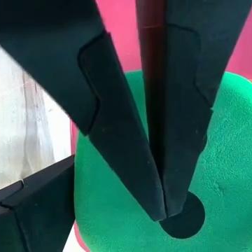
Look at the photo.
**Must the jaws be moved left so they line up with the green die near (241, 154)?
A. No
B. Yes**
A.

